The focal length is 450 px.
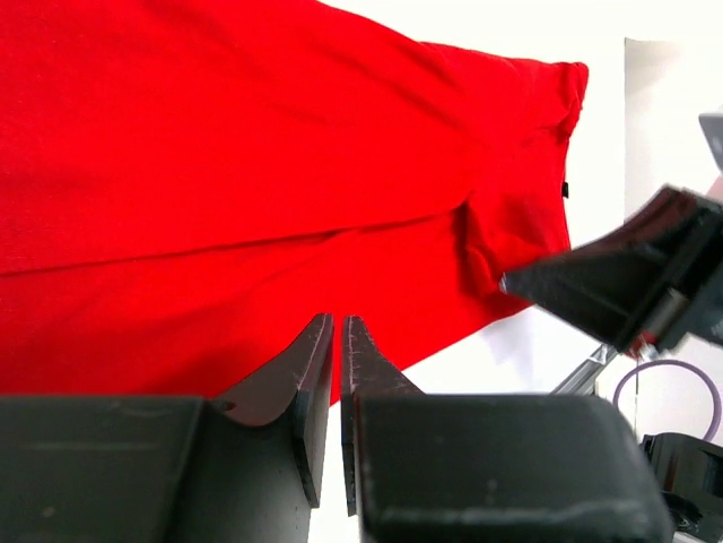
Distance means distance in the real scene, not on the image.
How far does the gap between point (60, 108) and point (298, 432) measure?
0.427 feet

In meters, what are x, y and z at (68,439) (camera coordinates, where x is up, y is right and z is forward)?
(-0.012, -0.021, 0.032)

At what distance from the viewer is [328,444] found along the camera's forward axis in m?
0.237

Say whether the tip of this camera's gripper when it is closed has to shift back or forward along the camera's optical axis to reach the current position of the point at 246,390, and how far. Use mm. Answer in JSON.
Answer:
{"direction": "back", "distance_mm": 66}

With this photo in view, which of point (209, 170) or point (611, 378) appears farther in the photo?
point (611, 378)

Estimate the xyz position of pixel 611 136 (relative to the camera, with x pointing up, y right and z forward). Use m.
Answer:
(0.178, 0.331, 0.561)

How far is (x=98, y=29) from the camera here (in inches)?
5.70

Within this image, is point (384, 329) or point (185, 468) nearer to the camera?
point (185, 468)

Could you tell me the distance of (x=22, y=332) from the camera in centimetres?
13.7

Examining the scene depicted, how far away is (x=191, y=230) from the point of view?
17.3cm

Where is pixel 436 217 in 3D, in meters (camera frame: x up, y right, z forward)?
(0.038, 0.055, 0.291)

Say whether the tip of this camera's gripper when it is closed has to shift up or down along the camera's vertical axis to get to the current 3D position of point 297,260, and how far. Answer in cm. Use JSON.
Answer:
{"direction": "up", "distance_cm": 2.4}

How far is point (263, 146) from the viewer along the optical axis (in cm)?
19.4

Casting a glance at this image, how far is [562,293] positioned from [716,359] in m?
0.521

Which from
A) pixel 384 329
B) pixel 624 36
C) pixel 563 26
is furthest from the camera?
pixel 624 36

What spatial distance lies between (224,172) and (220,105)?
26 mm

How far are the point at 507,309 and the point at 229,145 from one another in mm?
269

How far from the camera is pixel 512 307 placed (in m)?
0.371

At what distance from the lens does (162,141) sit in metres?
0.163

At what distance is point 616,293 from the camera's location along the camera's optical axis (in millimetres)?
279

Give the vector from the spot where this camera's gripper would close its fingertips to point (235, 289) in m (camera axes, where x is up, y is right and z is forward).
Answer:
(0.011, -0.045, 0.041)

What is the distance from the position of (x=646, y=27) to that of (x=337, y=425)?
615 millimetres

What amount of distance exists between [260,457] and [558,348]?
48.3cm

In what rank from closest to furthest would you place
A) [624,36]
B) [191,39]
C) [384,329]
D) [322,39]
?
[191,39]
[322,39]
[384,329]
[624,36]

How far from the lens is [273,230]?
0.658 ft

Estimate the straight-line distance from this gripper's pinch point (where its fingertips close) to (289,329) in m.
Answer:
0.068

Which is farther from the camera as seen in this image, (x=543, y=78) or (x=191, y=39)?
(x=543, y=78)
